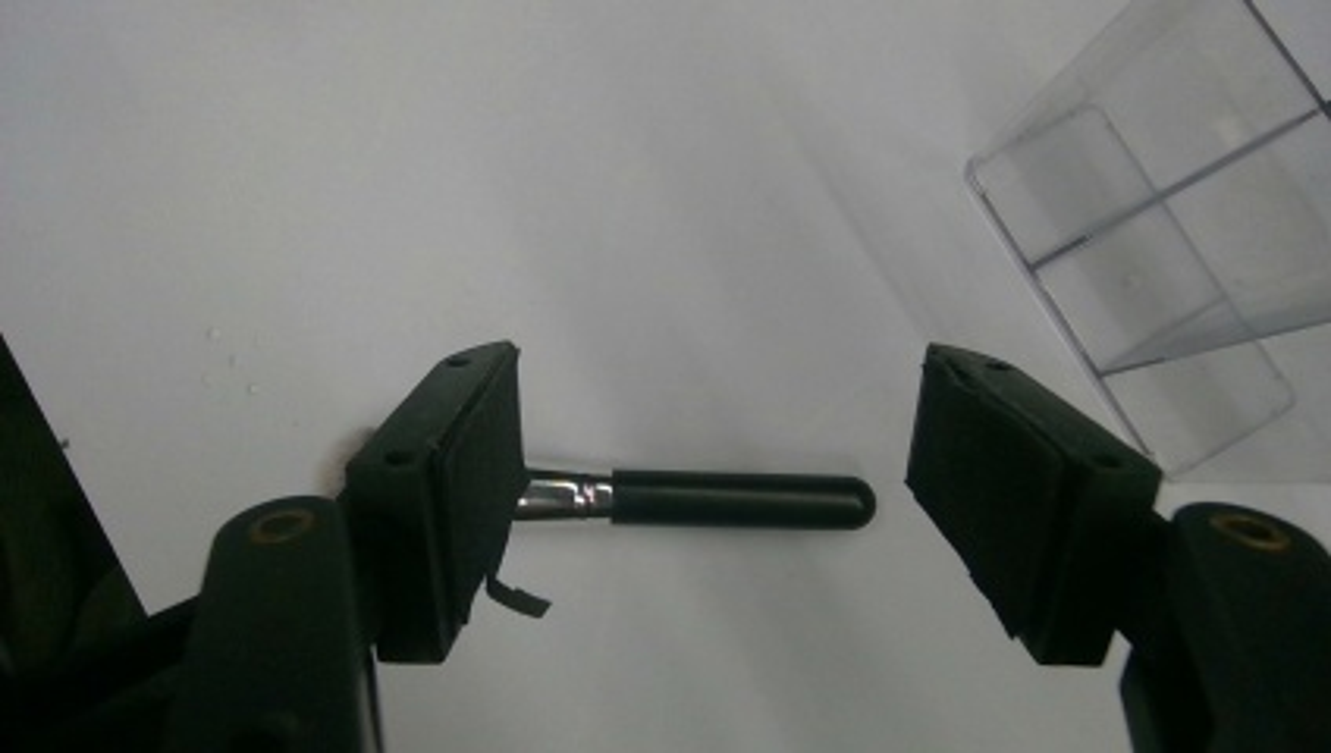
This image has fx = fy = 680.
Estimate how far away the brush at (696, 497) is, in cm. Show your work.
True span ≈ 1.5 cm
Endpoints: (696, 526), (697, 473)
Span in pixels = √((697 − 696)² + (526 − 473)²) = 53 px
Depth = focal length × true span / span in pixels = 680 × 1.5 / 53 = 19.2 cm
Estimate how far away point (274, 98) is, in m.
0.227
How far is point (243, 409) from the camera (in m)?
0.211
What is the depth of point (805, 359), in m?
0.222
